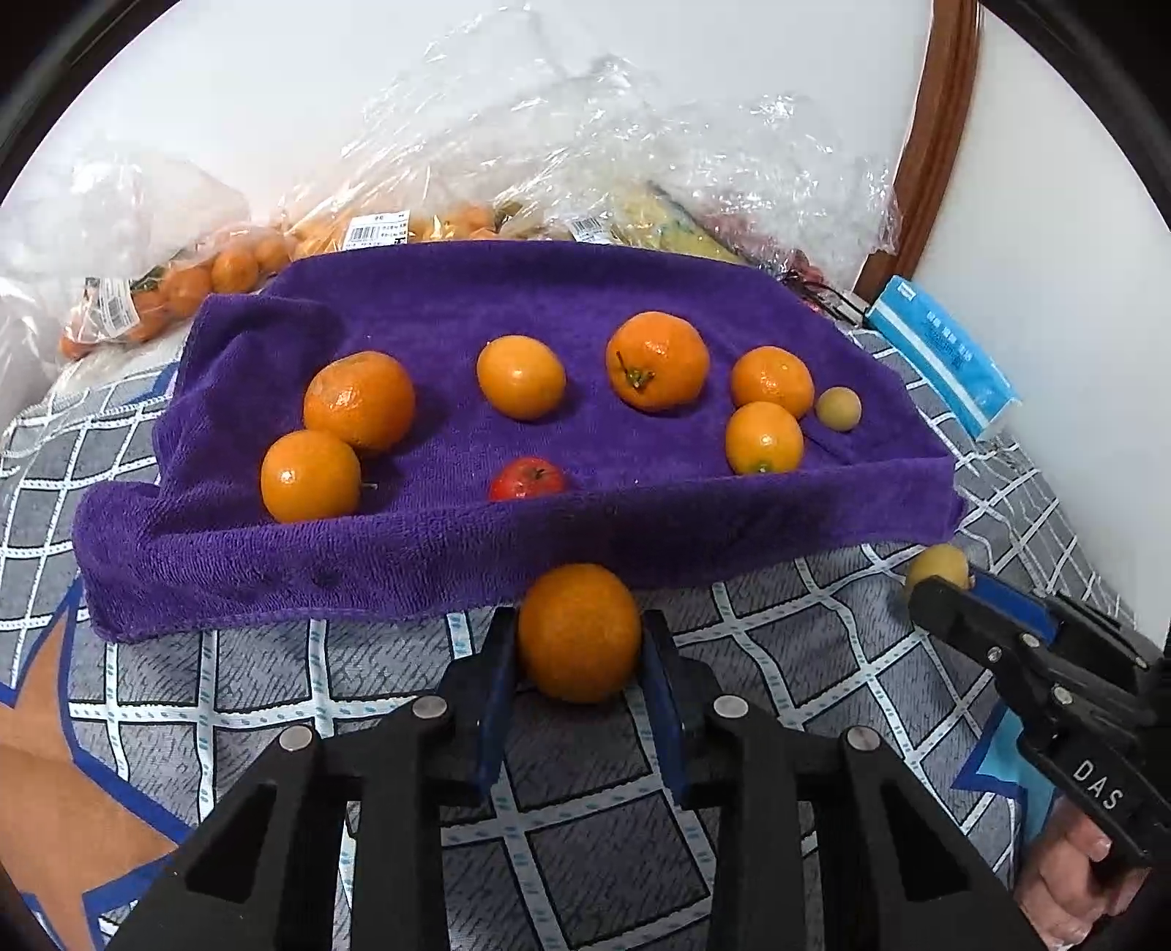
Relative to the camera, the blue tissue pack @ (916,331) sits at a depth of 28.6 centimeters.
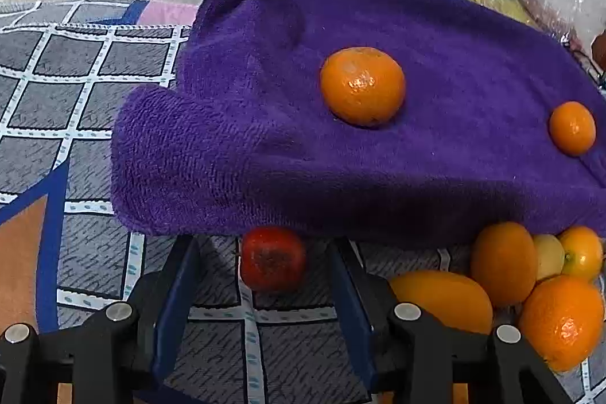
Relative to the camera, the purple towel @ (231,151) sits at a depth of 10.2 centimeters.
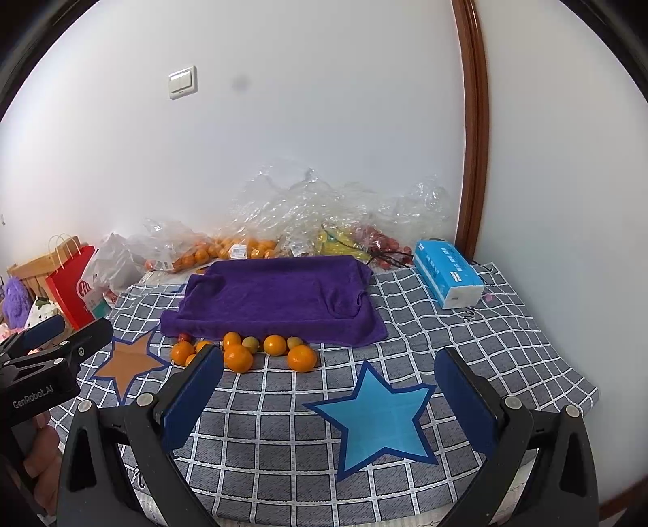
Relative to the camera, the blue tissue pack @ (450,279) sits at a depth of 40.5 centimeters.
